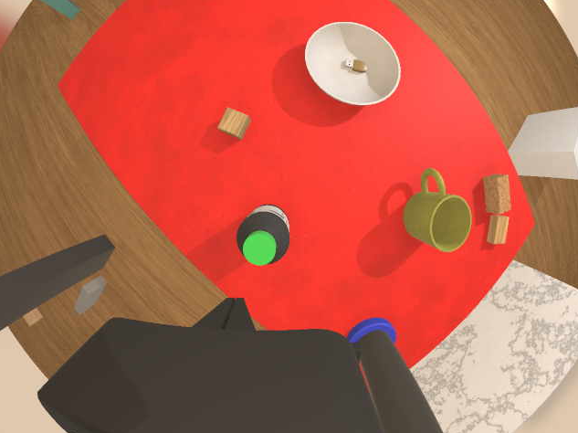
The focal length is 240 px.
**Question:** how far away is the box located at (497, 194) from the camera in this shot
Roughly is fine.
**Answer:** Maybe 297 millimeters.

**Question:** Let me know the depth of the bottle located at (261, 239). Roughly is fine.
**Answer:** The bottle located at (261, 239) sits about 211 millimeters away.

**Question:** is the point at (116, 189) nearer to camera compared to the mug located at (446, 217)
**Answer:** no

**Question:** What is the distance between the plug located at (356, 65) and the point at (238, 81), measured point to point? Roughly is fine.
**Answer:** Roughly 172 millimeters.

**Question:** Estimate the distance from the camera to the point at (92, 67). Roughly is fine.
**Answer:** The depth is 280 millimeters.

**Question:** Find the distance between the block located at (498, 229) and the camera. Roughly is fine.
**Answer:** Its depth is about 320 millimeters.

**Question:** For the log: distance between the mug located at (446, 217) and the box located at (497, 194)? Roughly is fine.
**Answer:** That's roughly 118 millimeters.

**Question:** please estimate depth for the bowl located at (352, 47)
Roughly is fine.
**Answer:** Approximately 284 millimeters.

